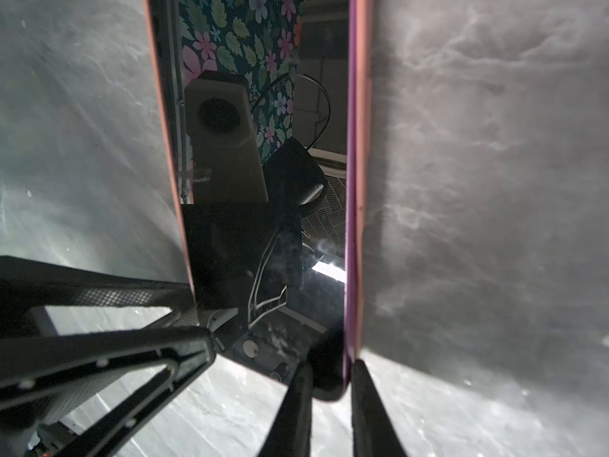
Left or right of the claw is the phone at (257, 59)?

left

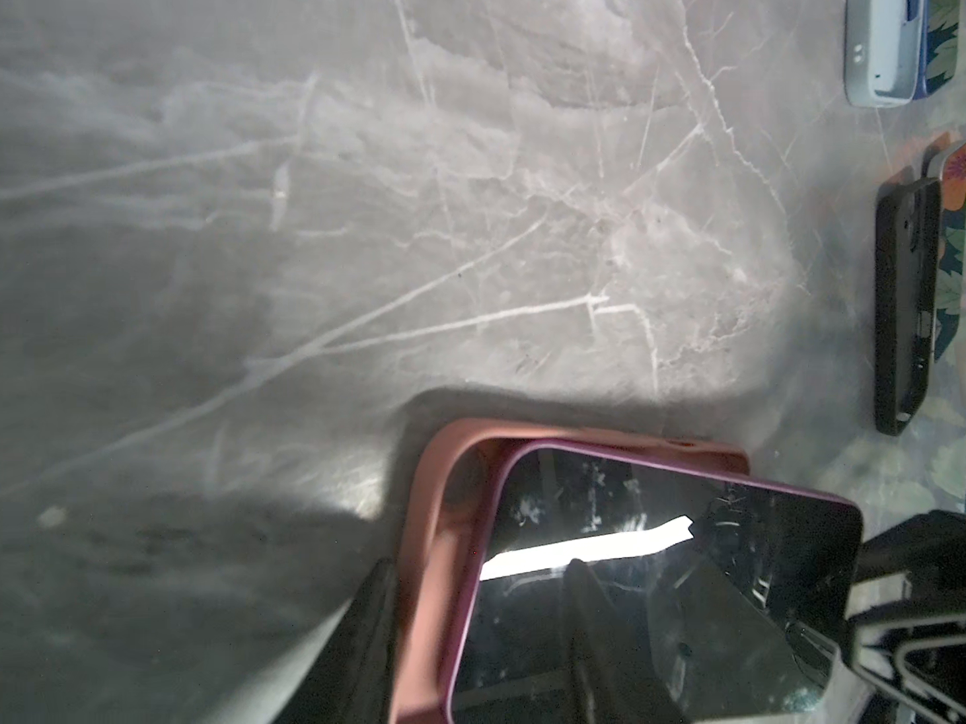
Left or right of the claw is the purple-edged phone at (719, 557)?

right

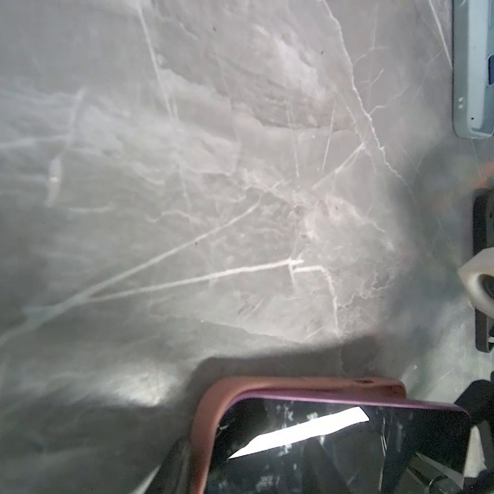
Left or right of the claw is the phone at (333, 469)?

right

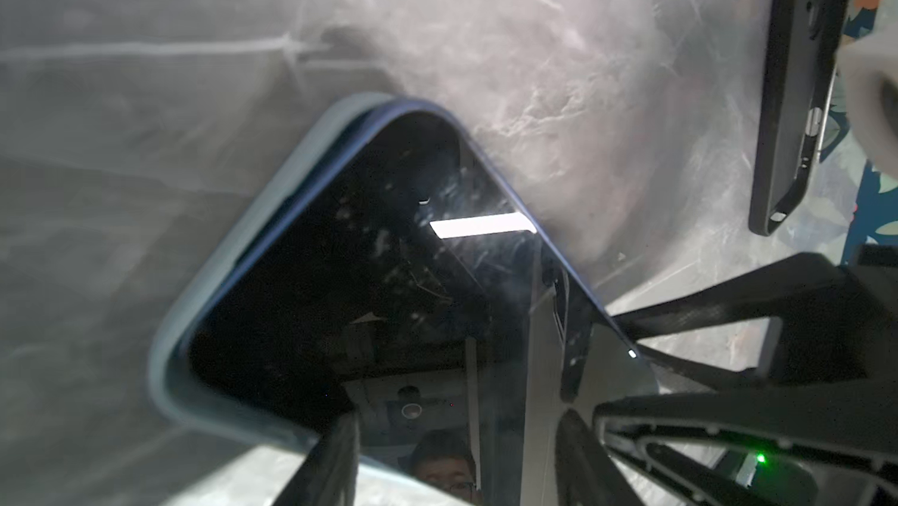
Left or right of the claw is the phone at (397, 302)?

left

